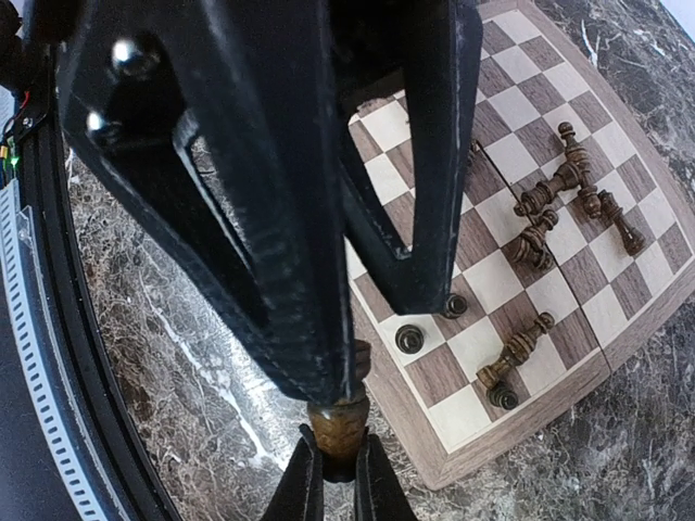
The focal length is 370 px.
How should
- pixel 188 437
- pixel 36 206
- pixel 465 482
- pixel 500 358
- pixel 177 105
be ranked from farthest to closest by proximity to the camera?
pixel 36 206 → pixel 188 437 → pixel 465 482 → pixel 500 358 → pixel 177 105

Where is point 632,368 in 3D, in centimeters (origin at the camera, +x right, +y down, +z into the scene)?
(22.6, 8.2, 21.4)

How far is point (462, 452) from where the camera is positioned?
0.201 m

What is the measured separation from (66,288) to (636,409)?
19.49 inches

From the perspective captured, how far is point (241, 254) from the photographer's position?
68mm

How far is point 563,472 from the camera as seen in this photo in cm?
21.0

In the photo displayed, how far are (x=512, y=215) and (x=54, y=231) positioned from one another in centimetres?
39.4

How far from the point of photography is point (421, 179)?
2.95 inches

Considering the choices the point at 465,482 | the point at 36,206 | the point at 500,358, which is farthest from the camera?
the point at 36,206

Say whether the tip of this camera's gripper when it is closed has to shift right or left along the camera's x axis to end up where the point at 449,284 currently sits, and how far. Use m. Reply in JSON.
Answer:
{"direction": "right", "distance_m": 0.025}

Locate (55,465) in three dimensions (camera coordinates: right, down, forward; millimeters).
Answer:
(-275, 199, 254)

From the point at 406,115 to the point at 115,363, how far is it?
29.6cm

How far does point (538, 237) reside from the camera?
0.200 m

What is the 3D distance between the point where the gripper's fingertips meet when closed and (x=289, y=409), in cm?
16.1

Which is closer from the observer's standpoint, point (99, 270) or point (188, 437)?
point (188, 437)

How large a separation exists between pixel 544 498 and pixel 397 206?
0.242 m

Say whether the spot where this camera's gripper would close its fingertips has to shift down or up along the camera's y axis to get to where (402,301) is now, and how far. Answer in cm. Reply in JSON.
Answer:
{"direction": "up", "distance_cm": 4.2}

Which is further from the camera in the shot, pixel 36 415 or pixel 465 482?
pixel 36 415

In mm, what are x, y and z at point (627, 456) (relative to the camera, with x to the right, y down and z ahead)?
(228, 153, 203)

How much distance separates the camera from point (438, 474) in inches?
7.92

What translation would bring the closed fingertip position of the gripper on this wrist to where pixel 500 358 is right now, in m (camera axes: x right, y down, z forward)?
(0.095, 0.005, 0.106)

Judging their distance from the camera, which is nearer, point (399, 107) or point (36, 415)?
point (399, 107)

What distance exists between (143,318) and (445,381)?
227 millimetres

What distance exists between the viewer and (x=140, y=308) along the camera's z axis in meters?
0.268

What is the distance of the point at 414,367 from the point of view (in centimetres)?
21.4

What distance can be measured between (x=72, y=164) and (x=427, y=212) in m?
0.375

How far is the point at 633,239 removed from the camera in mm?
193
